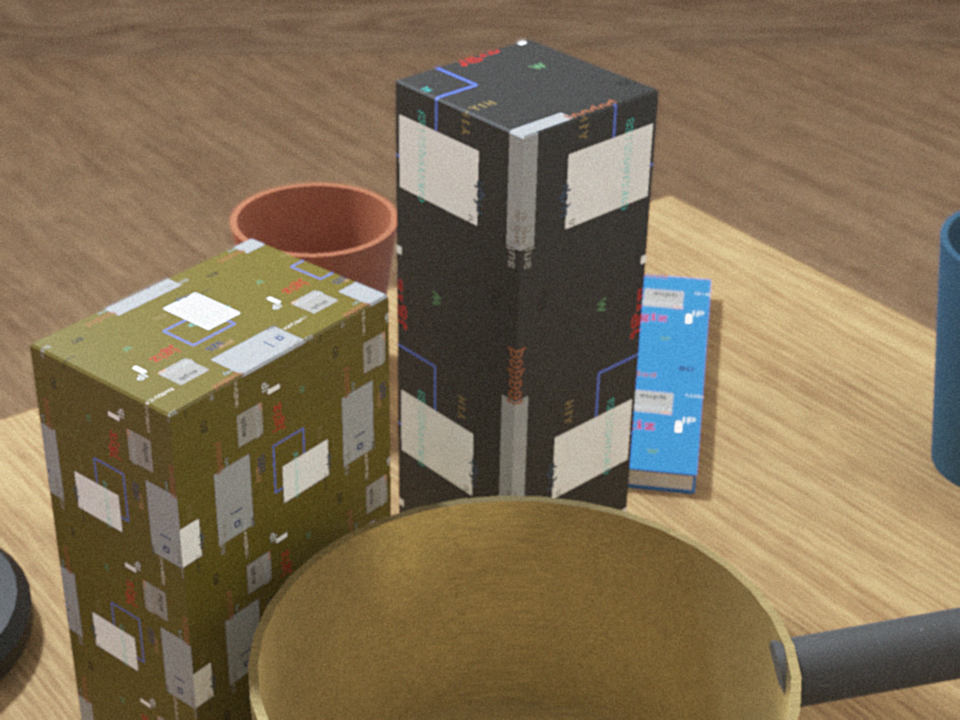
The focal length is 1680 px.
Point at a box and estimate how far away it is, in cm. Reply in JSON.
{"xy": [206, 468], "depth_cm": 52.5}
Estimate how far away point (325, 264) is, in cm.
77.3
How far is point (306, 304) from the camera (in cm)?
56.2
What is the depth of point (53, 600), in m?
0.69
